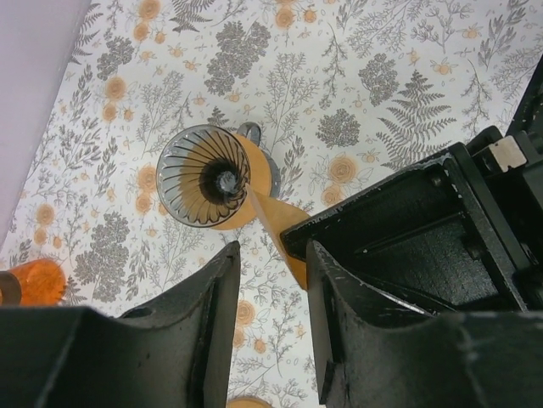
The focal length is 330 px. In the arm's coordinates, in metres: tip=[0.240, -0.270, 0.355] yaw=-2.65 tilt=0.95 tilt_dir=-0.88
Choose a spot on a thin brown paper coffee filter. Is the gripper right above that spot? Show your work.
Thin brown paper coffee filter: pixel (277, 216)
Where the gripper would land: (278, 247)
Offset right in the picture ~ -0.001 m
Offset up in the picture ~ 0.014 m
Picture right, in the arm's axes = (cos(yaw), sin(yaw)) = (cos(-2.65), sin(-2.65)) = (-0.882, -0.472)
Picture up, in the arm's axes = (-sin(yaw), cos(yaw)) = (0.472, -0.882)
Move = offset right * picture right + offset up * picture up = -0.001 * (-0.882, -0.472) + 0.014 * (0.472, -0.882) = (0.007, -0.012) m
New position = tip + move = (0.240, -0.270) + (0.007, -0.012) = (0.247, -0.282) m
Distance to move = sqrt(0.007**2 + (-0.012)**2) = 0.014 m
Lined up (within 0.02 m)? 0.014 < 0.02, so yes
